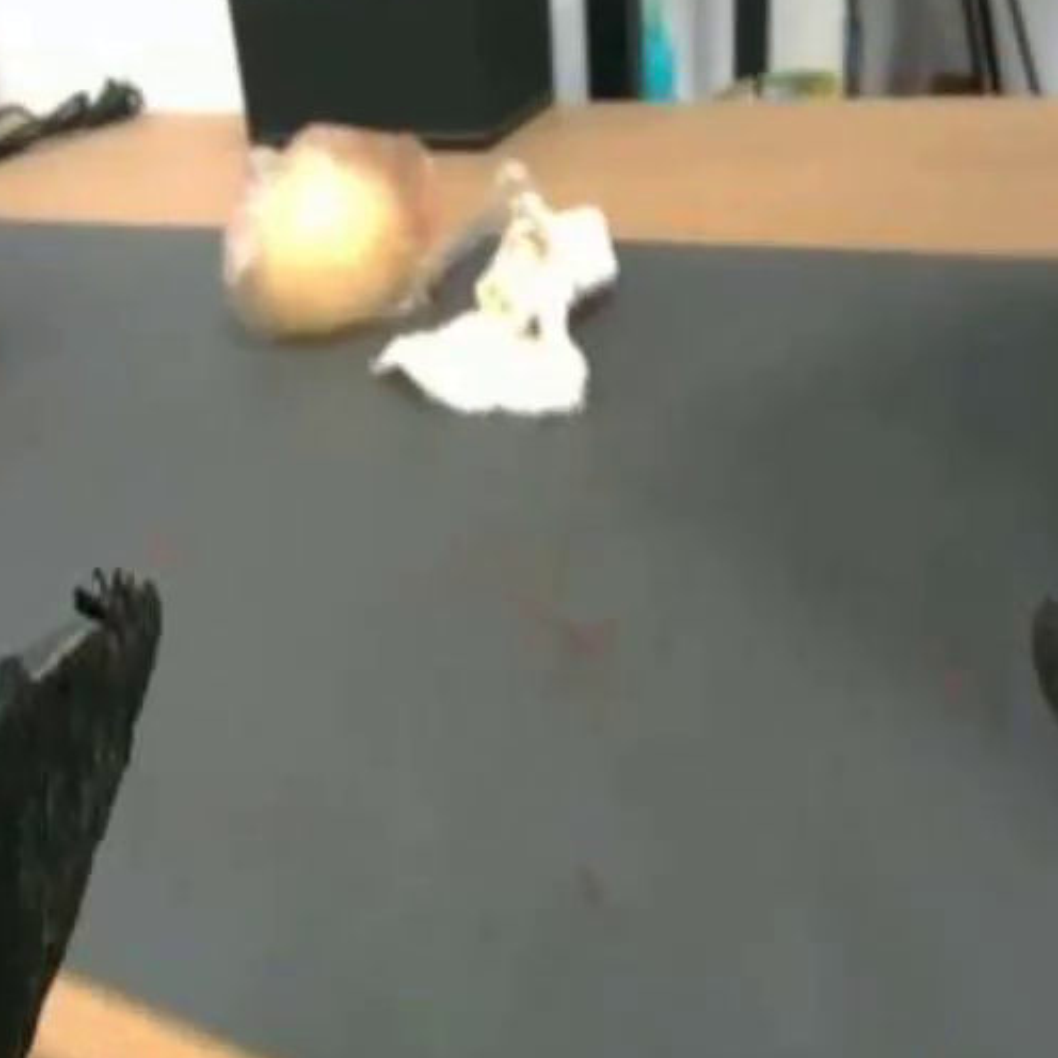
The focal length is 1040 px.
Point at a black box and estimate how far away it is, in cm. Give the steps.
Location: (412, 35)
Opposite edges: (240, 61), (548, 30)
Size in pixels = √((548 - 240)² + (61 - 30)²) = 310 px
Physical size ≈ 22.4 cm
Depth = focal length · physical size / size in pixels = 1040 · 22.4 / 310 = 75.1 cm
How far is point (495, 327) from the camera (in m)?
0.423
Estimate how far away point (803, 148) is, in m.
0.619
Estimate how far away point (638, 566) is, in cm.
30.8
